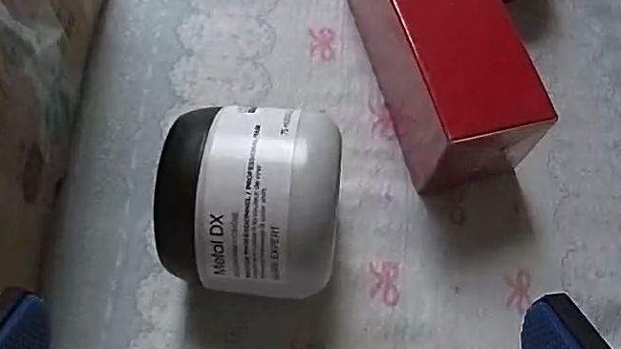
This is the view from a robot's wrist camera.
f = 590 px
With the gripper opened to 2 centimeters, will the white supplement bottle seen at [248, 183] fit between the fingers?
A) Yes
B) No
B
Which is closer to where the photo was taken from, the red box or the white supplement bottle seen at [248, 183]?
A) the white supplement bottle
B) the red box
A
At what distance from the camera does the black lid seen at [180, 162] appear?
A) 15.5 centimeters
B) 24.3 centimeters
A
Measure how far the white supplement bottle seen at [248, 183] and the black lid seen at [180, 162] are from each other.
A) 2.0 centimeters
B) 4.2 centimeters
A
